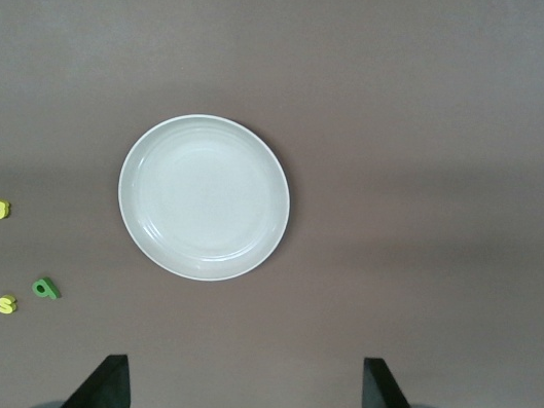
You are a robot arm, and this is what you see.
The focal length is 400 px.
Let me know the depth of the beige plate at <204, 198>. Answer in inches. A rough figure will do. 19
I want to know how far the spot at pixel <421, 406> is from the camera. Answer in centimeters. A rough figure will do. 55
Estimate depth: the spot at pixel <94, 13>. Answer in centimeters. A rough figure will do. 44
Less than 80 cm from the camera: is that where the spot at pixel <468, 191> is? Yes.
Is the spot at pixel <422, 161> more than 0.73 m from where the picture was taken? No.
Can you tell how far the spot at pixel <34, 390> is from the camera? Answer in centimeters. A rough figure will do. 58
